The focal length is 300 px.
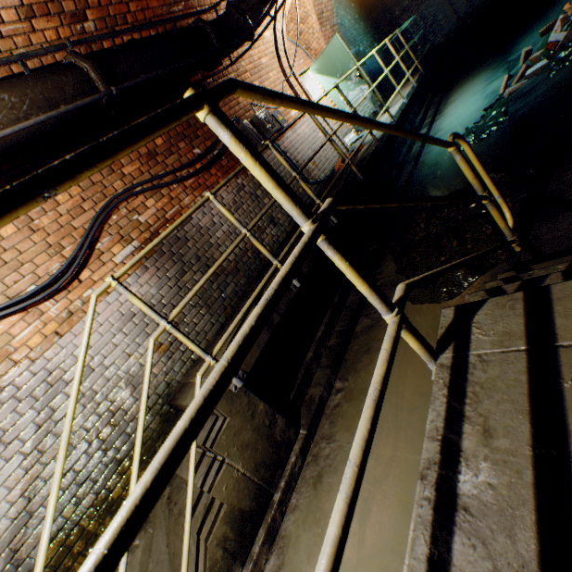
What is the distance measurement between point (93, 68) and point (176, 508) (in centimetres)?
418

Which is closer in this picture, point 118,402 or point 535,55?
point 118,402

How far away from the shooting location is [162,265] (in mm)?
3853

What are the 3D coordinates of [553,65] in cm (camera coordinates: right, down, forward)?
(373, -308, 416)

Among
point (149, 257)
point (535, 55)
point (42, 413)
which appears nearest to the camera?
point (42, 413)

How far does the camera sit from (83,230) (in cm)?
336

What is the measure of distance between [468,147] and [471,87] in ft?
22.9

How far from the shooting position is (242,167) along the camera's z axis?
325 centimetres

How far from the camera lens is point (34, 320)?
2911mm

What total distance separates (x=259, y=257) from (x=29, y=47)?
342cm

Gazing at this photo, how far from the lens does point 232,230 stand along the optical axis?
15.4 feet

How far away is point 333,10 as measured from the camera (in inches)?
332

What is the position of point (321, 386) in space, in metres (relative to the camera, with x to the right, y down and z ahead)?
(0.36, 1.03, 3.03)

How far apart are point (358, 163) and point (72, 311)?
16.1 ft

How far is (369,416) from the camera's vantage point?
2.83 ft

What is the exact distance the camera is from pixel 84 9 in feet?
10.3

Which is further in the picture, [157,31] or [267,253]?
[157,31]

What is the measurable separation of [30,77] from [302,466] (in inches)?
163

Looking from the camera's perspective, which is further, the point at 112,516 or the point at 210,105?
the point at 112,516

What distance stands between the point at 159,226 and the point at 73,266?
1157 millimetres

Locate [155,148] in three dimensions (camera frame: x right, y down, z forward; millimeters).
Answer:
(-1826, -1930, 4133)

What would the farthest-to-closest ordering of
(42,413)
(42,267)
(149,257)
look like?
(149,257)
(42,267)
(42,413)

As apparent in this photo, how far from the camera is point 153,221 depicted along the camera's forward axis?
12.9 ft
